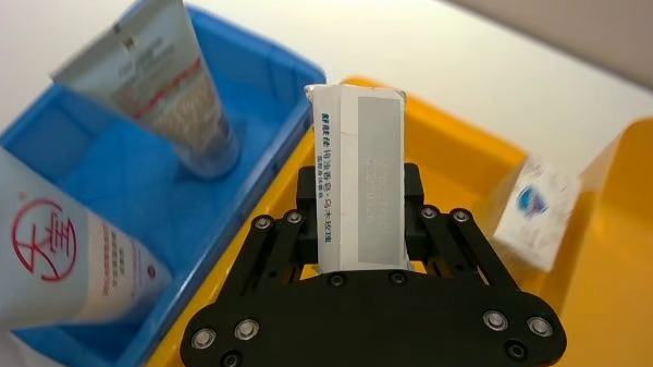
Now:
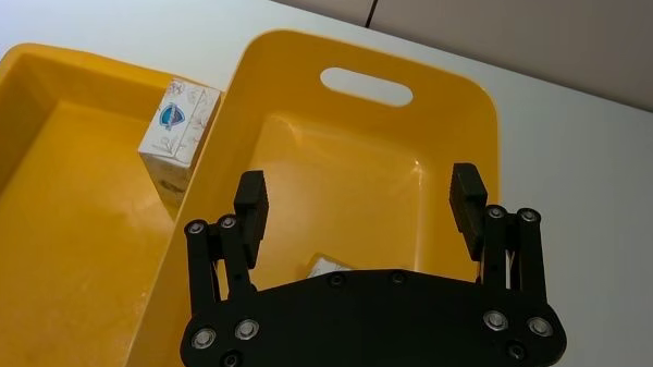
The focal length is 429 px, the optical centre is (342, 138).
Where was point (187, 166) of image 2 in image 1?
[550, 268]
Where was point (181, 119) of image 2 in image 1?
[542, 208]
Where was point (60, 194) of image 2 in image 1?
hidden
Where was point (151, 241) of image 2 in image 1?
hidden
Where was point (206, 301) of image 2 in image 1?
on the gripper
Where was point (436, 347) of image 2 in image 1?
on the gripper
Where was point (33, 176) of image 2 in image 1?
hidden
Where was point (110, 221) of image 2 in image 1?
hidden
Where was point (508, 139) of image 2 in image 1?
out of view
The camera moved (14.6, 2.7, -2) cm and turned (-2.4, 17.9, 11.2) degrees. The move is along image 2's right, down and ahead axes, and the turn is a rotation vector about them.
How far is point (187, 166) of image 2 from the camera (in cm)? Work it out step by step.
Same point in image 1: (550, 268)
Lens distortion: small
Without the rotation = (550, 268) rotated by (2.4, -17.9, -11.2) degrees = (418, 211)
Disparity in x = 418 - 187 = 231 px
Pixels from centre = 418 - 342 = 76 px
Depth = (focal length * move right - pixels from centre * move ahead) / disparity = (429 * 14.6 - 76 * (-2)) / 231 = (6263.4 - (-152)) / 231 = 6415.4 / 231 = 27.8 cm
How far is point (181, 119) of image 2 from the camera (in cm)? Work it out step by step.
Same point in image 1: (542, 208)
Lens distortion: small
Without the rotation = (542, 208) rotated by (2.4, -17.9, -11.2) degrees = (403, 160)
Disparity in x = 403 - 181 = 222 px
Pixels from centre = 403 - 342 = 61 px
Depth = (focal length * move right - pixels from centre * move ahead) / disparity = (429 * 14.6 - 61 * (-2)) / 222 = (6263.4 - (-122)) / 222 = 6385.4 / 222 = 28.8 cm
